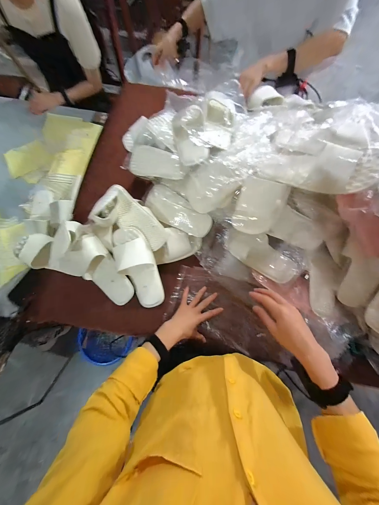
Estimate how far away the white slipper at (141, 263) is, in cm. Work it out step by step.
Edges: (124, 228), (151, 307)
Physical span across the line of sight: about 25.4 cm
Span in pixels = sqrt((151 - 124)^2 + (307 - 228)^2) = 83 px
Focal length: about 180 px
Distance from the camera = focal length * physical span / span in pixels = 180 * 25.4 / 83 = 55.1 cm
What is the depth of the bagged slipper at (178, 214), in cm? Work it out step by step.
Edges: (147, 193), (207, 233)
Physical span across the line of sight: about 23.5 cm
Span in pixels = sqrt((207 - 147)^2 + (233 - 193)^2) = 72 px
Distance from the camera = focal length * physical span / span in pixels = 180 * 23.5 / 72 = 58.8 cm
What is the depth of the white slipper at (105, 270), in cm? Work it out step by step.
Edges: (83, 238), (129, 301)
Physical span across the line of sight: about 23.5 cm
Span in pixels = sqrt((129 - 83)^2 + (301 - 238)^2) = 78 px
Distance from the camera = focal length * physical span / span in pixels = 180 * 23.5 / 78 = 54.2 cm
